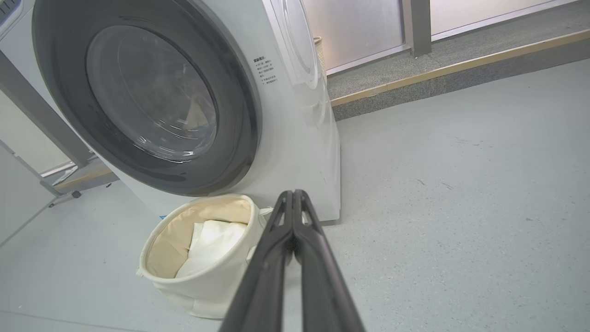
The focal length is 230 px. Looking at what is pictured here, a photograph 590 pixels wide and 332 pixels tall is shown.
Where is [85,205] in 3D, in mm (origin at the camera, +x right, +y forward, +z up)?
(-1457, 1542, -283)

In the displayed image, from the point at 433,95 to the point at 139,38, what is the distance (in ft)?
3.683

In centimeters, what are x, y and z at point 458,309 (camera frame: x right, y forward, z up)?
(30.6, 40.2, -26.6)

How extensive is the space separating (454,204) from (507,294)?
0.765 ft

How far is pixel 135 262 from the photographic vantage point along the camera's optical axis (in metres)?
0.856

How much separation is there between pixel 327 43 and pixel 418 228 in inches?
43.12

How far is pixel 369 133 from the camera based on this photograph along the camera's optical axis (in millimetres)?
973

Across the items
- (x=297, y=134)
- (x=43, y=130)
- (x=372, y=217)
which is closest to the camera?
(x=297, y=134)

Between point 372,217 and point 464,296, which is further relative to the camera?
point 372,217

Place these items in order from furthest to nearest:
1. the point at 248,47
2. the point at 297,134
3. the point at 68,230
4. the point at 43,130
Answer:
the point at 43,130, the point at 68,230, the point at 297,134, the point at 248,47

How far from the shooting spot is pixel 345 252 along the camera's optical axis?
1.885 ft

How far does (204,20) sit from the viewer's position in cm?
34.2

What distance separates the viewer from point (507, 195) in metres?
0.541

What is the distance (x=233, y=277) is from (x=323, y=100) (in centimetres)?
53.6

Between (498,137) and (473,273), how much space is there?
19.74 inches

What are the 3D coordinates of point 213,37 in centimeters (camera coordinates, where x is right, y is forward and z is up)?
(-12.5, 34.9, 20.1)

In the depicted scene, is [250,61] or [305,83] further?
[305,83]

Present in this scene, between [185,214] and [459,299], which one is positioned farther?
[185,214]

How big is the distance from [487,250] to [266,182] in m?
0.511

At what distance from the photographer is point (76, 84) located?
47.4 centimetres

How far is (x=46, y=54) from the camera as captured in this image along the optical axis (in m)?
0.423

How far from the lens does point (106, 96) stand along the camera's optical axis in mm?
506

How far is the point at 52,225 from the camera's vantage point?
1518 millimetres
